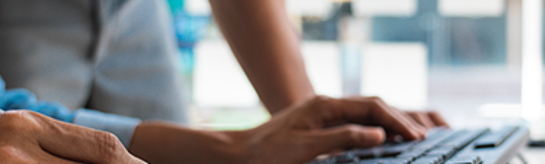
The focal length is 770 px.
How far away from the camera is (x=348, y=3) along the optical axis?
2.23 meters

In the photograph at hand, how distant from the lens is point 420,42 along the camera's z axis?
85.6 inches

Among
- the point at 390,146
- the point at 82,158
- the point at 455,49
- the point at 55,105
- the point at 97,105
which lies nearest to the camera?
the point at 82,158

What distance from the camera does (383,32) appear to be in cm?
220

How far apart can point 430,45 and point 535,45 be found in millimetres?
310

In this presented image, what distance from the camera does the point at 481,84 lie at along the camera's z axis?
2.15m

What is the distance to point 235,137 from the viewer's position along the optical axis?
0.83 m

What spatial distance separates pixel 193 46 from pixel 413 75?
2.12ft

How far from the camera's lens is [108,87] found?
4.23ft

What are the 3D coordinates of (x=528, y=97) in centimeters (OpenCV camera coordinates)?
(68, 4, 200)

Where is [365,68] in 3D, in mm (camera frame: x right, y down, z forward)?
(266, -39, 2182)

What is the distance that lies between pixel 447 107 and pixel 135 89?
103cm

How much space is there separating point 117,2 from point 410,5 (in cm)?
110

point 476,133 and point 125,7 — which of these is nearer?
point 476,133

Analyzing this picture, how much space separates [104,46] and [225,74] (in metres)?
1.00

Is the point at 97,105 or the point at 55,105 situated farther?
the point at 97,105

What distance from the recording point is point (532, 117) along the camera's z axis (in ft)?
6.19

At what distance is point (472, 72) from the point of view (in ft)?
7.08

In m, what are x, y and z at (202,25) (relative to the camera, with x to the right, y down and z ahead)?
(-0.20, -0.17, 2.34)

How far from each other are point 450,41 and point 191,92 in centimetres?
76

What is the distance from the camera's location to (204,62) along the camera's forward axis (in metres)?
2.28

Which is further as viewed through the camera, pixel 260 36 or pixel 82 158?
pixel 260 36

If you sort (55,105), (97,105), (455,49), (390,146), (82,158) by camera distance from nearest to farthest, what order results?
(82,158), (390,146), (55,105), (97,105), (455,49)
